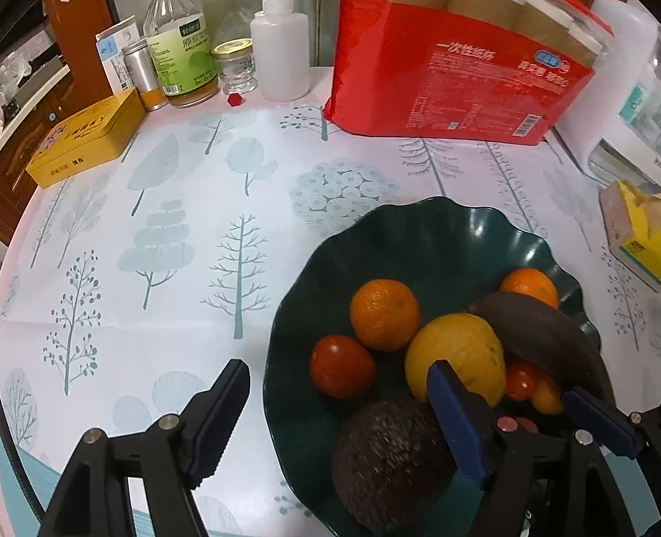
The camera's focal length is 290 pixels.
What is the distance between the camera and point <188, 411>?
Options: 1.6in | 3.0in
3.0in
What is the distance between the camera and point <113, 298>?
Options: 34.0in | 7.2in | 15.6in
7.2in
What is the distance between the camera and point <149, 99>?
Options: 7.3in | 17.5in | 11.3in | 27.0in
11.3in
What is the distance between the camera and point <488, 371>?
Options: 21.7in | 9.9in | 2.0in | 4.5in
4.5in
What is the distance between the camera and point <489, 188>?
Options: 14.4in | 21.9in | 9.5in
9.5in
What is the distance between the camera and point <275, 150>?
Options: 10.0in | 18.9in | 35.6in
10.0in
